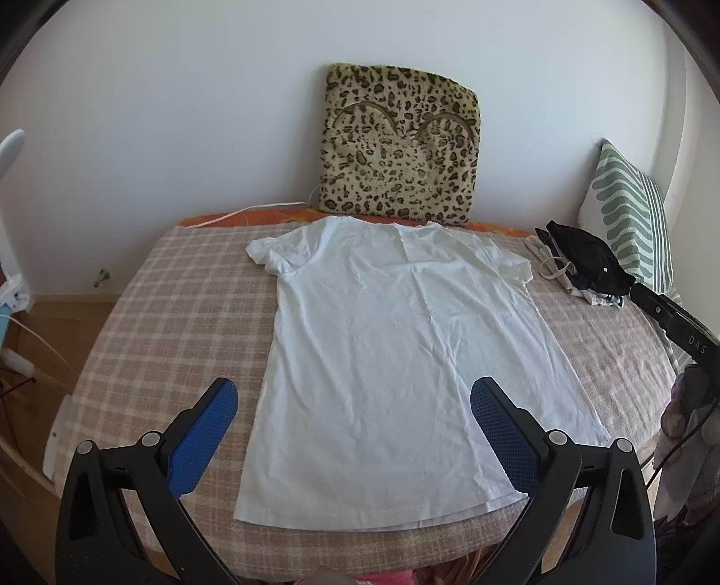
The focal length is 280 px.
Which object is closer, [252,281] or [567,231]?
[252,281]

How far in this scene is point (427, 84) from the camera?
45.9 centimetres

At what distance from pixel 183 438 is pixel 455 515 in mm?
242

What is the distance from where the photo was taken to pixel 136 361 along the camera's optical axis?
27.2cm

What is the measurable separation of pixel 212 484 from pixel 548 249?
2.366 feet

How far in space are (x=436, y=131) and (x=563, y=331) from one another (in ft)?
1.593

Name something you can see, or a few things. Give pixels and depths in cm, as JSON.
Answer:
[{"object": "beige checked cover", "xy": [180, 324], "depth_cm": 32.8}, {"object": "white T-shirt", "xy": [396, 360], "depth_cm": 31.4}]

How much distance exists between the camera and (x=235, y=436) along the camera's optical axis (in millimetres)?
229

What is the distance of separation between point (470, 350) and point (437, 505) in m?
0.199

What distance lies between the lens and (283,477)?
7.89 inches

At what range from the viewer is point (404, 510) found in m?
0.186

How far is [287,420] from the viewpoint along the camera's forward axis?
0.245 meters

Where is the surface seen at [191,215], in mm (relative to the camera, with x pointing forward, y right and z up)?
(633, -441, 225)

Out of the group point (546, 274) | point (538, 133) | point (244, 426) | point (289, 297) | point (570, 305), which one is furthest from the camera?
point (538, 133)

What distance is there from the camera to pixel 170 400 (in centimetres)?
24.4

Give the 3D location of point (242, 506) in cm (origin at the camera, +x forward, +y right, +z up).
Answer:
(17.5, -9.7, -18.0)

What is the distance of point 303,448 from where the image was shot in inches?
8.90

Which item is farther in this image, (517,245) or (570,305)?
(517,245)
